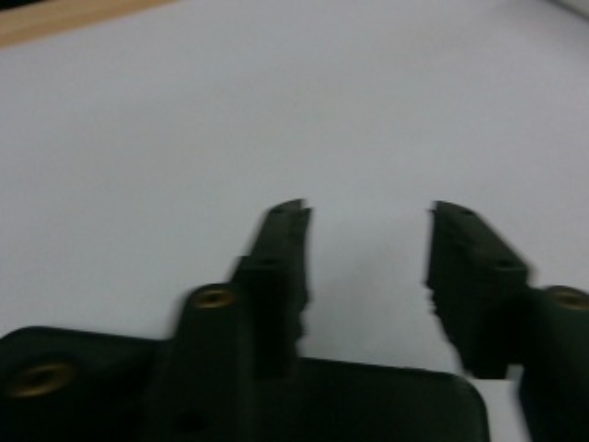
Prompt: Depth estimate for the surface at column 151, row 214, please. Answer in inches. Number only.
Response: 7.3

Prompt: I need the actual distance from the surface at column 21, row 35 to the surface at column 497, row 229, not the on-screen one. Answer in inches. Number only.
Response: 13.3

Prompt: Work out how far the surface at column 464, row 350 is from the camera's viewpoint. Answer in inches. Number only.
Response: 3.2

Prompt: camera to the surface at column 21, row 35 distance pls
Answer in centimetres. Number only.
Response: 29.8

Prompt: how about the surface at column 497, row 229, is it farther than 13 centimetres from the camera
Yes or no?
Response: Yes

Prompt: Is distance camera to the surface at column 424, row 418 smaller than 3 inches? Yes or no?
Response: No

